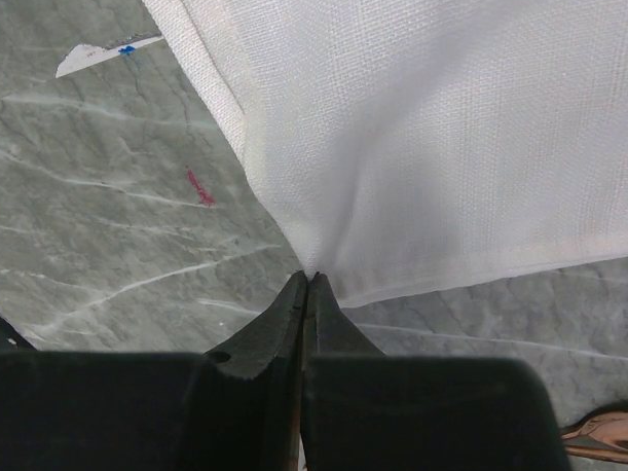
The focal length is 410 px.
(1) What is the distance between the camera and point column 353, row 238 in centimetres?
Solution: 14 cm.
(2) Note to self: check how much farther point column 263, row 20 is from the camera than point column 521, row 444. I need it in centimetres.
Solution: 8 cm.
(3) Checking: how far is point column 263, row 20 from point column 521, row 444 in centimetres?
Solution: 11 cm.
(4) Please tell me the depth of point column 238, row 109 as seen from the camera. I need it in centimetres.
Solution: 12 cm.
